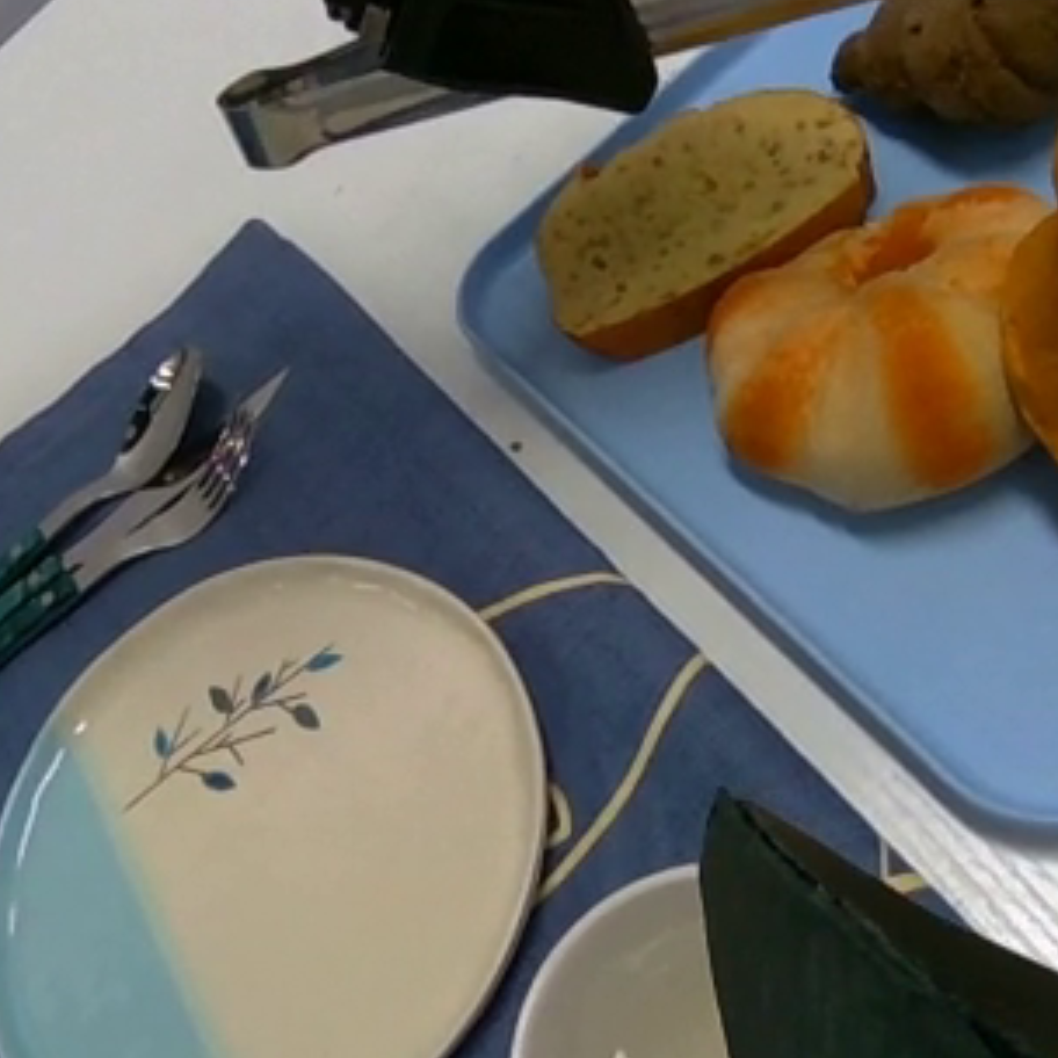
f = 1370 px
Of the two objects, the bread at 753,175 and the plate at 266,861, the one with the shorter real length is the bread.
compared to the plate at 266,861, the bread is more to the right in this shot.
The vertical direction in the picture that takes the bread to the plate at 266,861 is down.
